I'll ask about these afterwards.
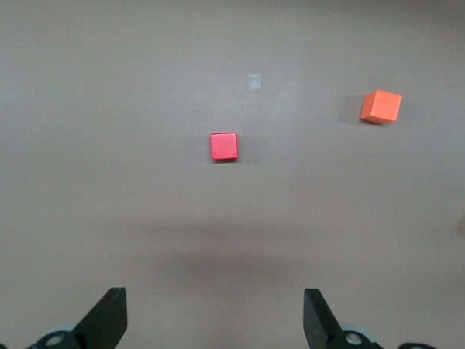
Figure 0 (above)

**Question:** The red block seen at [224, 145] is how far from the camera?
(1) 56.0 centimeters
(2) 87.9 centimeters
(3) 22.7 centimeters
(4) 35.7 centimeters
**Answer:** 1

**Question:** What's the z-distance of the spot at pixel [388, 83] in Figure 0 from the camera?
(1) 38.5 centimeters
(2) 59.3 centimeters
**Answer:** 2

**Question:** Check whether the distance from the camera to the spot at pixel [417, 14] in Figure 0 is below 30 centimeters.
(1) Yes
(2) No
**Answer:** 2

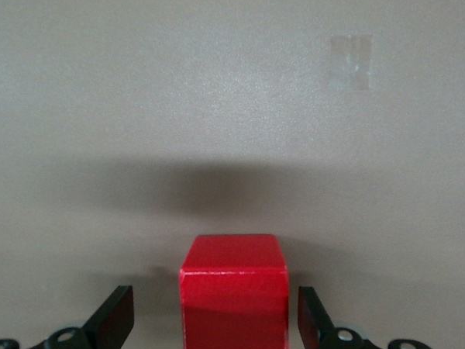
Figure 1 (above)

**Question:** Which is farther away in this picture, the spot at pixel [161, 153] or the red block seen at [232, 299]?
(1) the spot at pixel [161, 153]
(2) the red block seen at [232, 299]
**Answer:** 1

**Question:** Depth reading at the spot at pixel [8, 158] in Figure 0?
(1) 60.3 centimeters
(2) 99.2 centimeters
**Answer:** 1

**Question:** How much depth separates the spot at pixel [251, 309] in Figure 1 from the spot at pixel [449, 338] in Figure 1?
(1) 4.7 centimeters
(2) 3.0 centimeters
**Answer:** 1

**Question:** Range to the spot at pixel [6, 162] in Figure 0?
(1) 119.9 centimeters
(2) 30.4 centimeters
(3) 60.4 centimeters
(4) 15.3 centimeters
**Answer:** 3

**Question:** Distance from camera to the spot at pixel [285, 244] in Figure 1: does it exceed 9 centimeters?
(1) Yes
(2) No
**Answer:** 1

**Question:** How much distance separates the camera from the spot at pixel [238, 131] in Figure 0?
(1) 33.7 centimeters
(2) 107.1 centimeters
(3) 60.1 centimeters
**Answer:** 3

